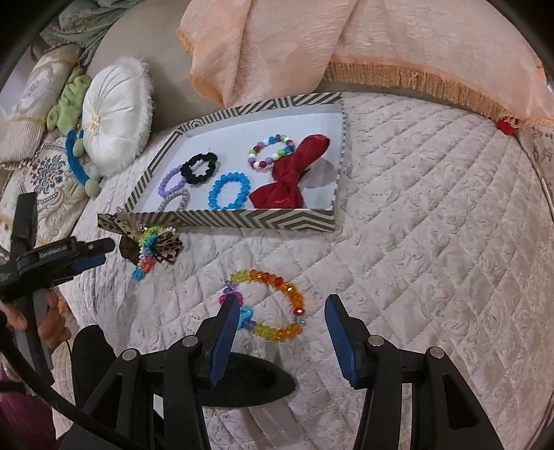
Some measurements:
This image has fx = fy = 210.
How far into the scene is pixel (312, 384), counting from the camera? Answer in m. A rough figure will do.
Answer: 0.13 meters.
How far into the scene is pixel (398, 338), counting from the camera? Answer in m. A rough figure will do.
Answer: 0.13 meters.
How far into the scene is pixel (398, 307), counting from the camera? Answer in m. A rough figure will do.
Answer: 0.14 meters.
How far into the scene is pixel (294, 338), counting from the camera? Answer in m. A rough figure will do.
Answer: 0.16 meters.
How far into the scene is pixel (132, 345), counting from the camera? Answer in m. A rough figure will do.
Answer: 0.20 meters.
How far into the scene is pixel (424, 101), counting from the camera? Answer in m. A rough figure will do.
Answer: 0.25 meters.
